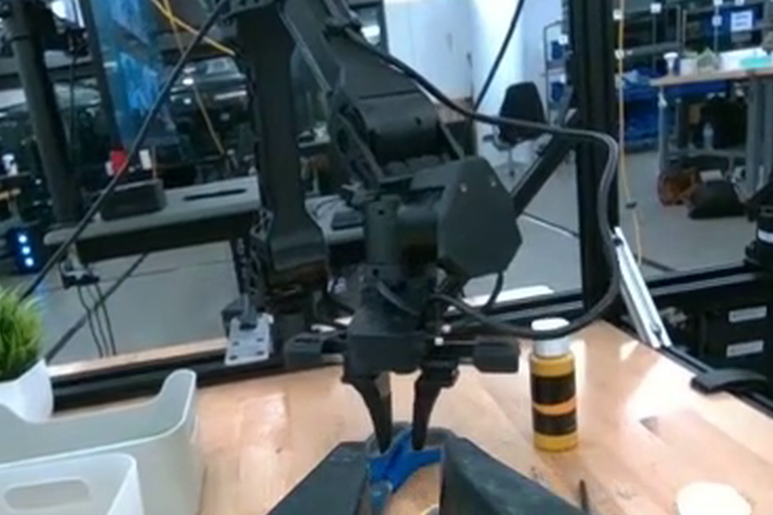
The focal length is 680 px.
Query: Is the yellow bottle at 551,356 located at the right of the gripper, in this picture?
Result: Yes
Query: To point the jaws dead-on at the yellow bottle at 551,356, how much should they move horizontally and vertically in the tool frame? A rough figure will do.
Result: 15 cm to the right / 13 cm down
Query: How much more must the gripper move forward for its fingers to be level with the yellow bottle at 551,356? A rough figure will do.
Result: 38 cm
